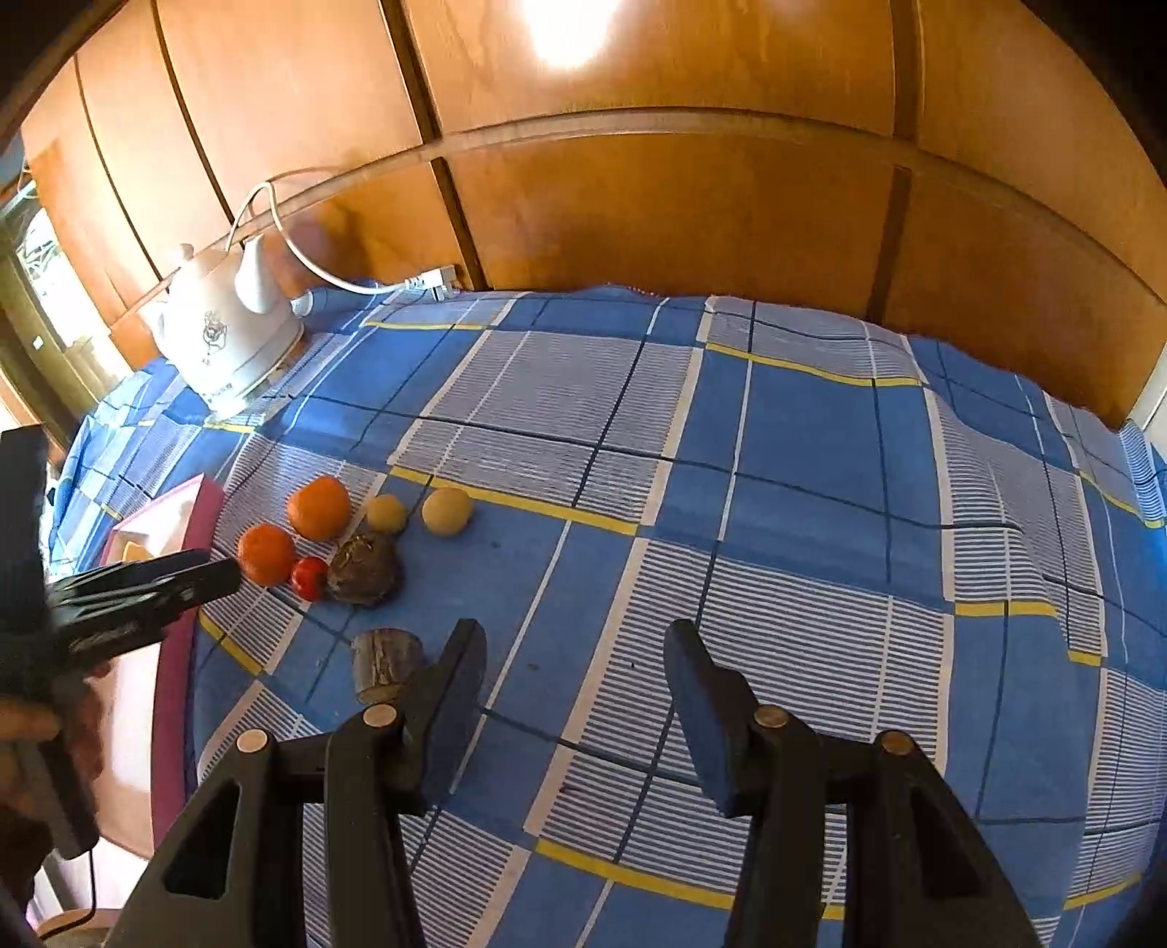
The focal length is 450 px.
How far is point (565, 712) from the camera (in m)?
0.180
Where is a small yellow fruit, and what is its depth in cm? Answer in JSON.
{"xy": [447, 508], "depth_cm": 23.3}
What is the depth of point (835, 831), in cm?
12.5
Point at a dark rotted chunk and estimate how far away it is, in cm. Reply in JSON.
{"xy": [366, 574], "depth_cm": 21.2}
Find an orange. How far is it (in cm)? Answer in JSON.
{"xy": [318, 508], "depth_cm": 23.3}
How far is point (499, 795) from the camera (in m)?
0.161
